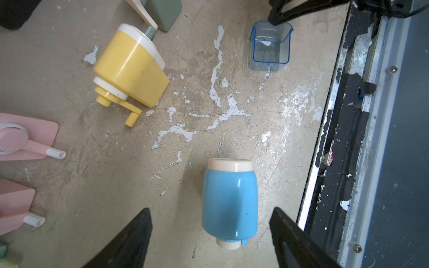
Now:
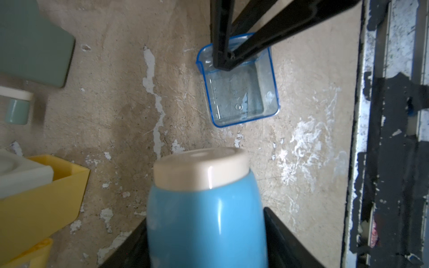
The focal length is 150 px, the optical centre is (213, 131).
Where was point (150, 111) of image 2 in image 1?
[214, 58]
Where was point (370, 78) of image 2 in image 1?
[340, 71]
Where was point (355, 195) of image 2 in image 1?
[323, 133]
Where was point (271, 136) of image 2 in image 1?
[281, 88]
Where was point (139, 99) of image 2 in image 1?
[209, 50]
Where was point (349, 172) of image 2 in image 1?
[322, 119]
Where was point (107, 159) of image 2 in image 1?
[181, 78]
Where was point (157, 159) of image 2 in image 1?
[211, 85]
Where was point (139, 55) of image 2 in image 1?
[216, 27]
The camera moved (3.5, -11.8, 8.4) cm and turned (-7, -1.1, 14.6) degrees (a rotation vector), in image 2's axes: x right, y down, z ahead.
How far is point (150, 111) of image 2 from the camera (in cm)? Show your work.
Same point in image 1: (214, 58)
Lens distortion: small, but non-square pixels can throw off triangulation
Depth ≈ 14.3 cm
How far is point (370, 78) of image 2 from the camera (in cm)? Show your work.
Same point in image 1: (340, 71)
Lens distortion: small
With the camera's turn undone = (340, 71) rotated by (7, 1.1, -14.6) degrees = (331, 13)
Parallax in y = 13 - 78 = -65 px
Pixels from centre = 13 - 131 = -118 px
Depth = (focal length * move down - pixels from centre * move ahead) / parallax = (150 * (-11.8) - (-118) * 8.4) / (-65) = (-1770 - (-991.2)) / (-65) = -778.8 / (-65) = 12.0 cm
